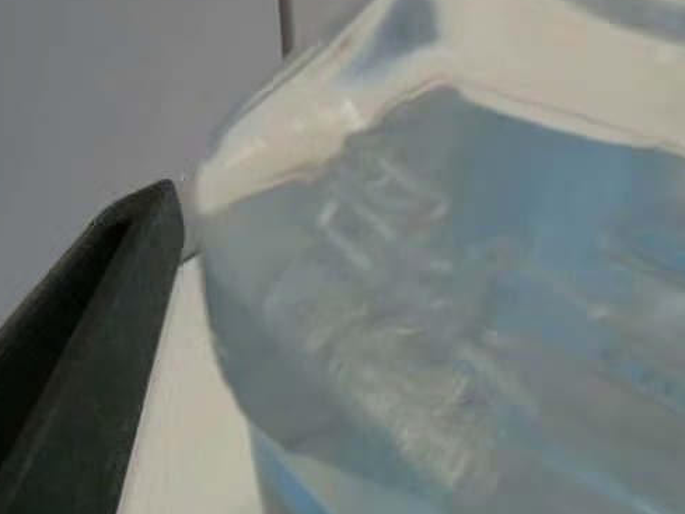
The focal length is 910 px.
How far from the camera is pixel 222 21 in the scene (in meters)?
0.209

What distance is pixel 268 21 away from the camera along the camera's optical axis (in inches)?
8.59

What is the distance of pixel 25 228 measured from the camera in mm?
205

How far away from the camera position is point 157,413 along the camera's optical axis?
0.208 metres

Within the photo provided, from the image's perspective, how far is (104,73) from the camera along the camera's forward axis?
19.6 centimetres

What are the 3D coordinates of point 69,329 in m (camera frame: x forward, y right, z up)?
(0.099, -0.028, -0.008)

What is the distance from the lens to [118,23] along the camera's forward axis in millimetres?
191

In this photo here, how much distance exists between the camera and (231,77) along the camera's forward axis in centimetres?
22.1

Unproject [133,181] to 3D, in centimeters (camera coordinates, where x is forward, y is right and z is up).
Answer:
(21.8, -4.8, 1.8)

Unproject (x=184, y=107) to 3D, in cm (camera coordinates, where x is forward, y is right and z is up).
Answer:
(21.6, -3.6, 3.5)

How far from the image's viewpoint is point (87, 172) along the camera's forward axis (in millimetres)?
207

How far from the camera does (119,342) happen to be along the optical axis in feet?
0.334
